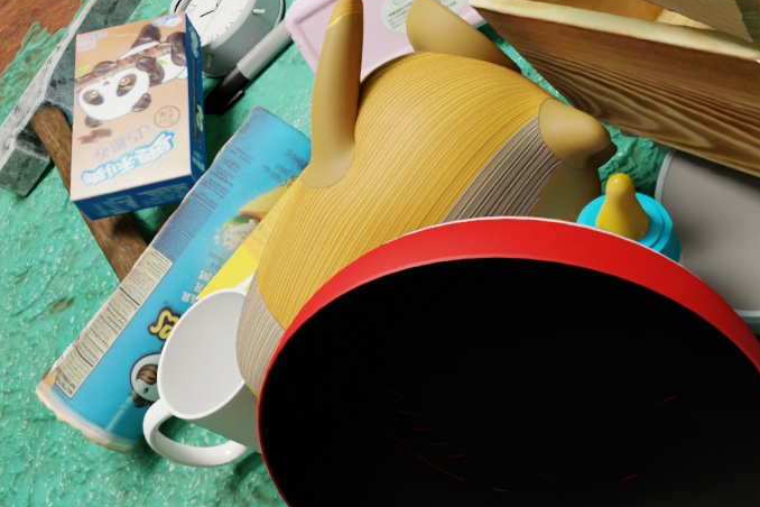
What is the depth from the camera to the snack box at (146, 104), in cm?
75.2
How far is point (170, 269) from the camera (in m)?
0.63
